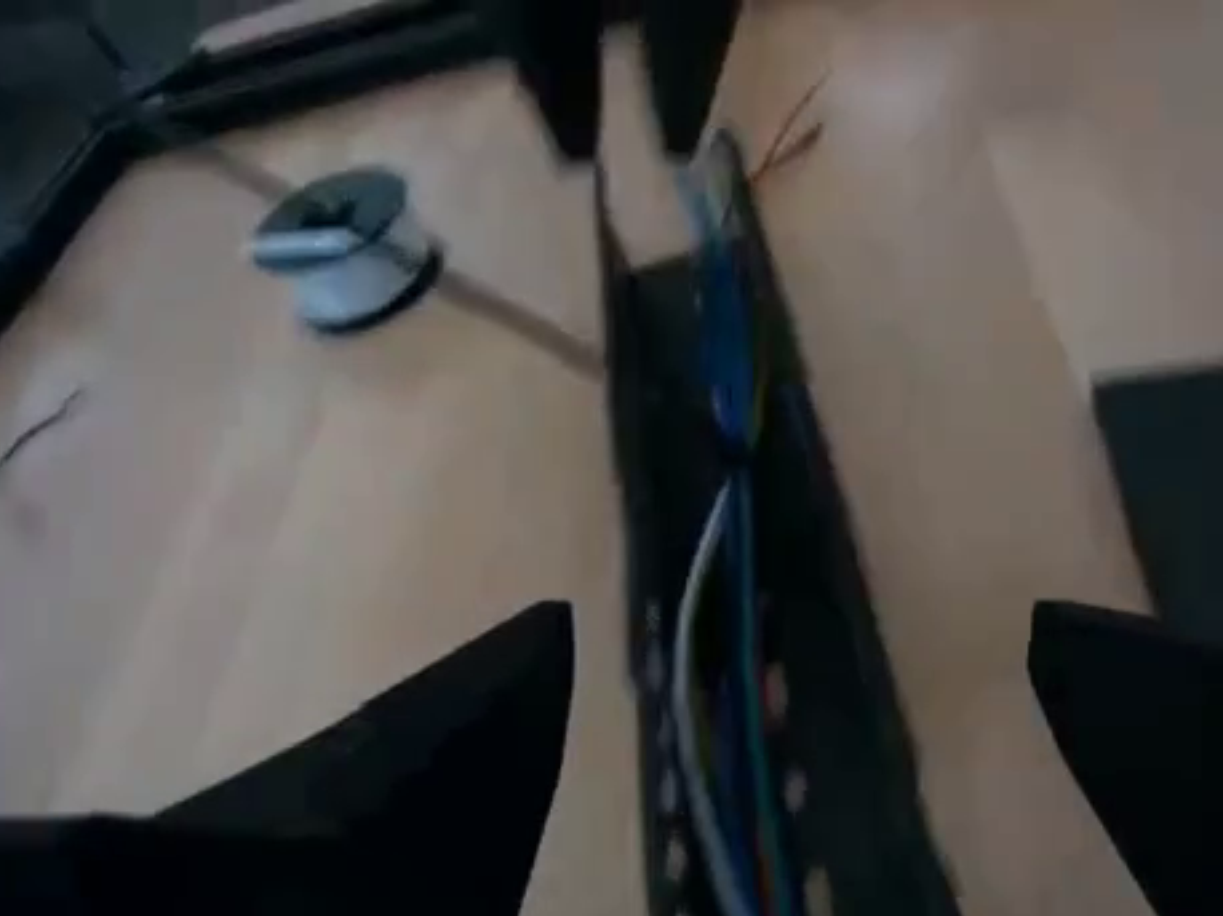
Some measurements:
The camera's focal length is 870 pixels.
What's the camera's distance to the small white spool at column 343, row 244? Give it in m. Approx. 0.326 m
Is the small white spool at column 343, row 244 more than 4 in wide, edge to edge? Nope
